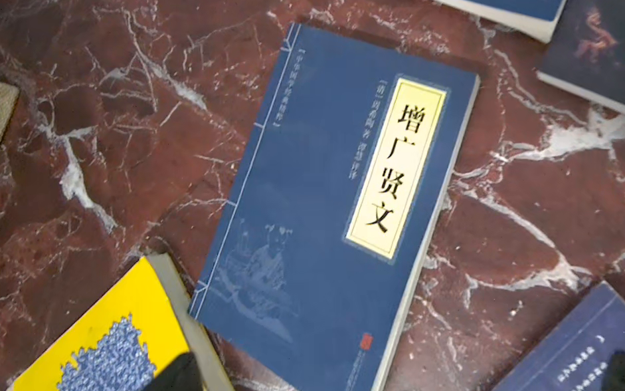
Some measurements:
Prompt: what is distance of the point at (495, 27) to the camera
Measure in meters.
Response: about 0.239 m

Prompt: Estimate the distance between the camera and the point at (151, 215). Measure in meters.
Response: about 0.346 m

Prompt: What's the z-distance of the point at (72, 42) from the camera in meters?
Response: about 0.393 m

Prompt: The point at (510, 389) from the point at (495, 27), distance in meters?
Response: about 0.181 m

